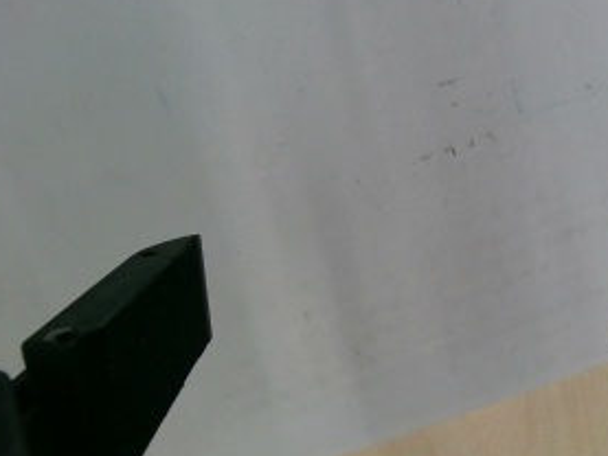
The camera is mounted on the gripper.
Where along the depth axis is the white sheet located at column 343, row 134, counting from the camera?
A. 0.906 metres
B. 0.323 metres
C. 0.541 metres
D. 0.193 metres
D.
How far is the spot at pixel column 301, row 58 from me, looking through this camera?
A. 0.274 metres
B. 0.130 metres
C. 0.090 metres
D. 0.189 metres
D.
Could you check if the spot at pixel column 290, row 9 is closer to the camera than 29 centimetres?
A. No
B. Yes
B.
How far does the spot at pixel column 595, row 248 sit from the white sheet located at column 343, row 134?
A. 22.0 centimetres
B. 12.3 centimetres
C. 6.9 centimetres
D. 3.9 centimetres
B.
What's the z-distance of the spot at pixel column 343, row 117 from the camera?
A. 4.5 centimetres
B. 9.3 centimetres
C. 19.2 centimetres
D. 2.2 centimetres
C.
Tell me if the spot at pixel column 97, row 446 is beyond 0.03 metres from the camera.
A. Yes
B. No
A.
